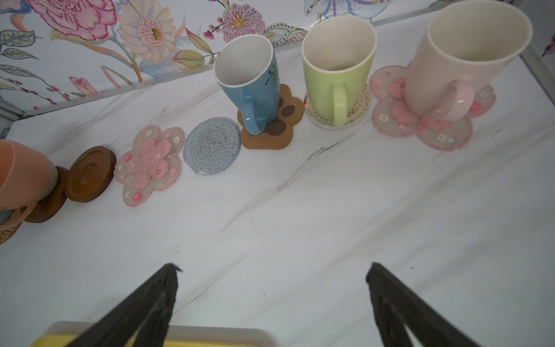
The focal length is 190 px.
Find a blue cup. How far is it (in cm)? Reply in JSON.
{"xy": [245, 65], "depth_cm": 28.2}
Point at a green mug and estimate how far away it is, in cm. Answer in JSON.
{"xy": [340, 44], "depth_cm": 25.3}
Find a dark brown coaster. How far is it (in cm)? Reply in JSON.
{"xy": [91, 171], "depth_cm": 38.9}
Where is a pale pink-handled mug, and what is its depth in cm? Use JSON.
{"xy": [478, 33], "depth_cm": 21.3}
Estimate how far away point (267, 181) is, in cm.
30.0
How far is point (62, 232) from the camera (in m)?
0.36
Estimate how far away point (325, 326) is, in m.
0.22
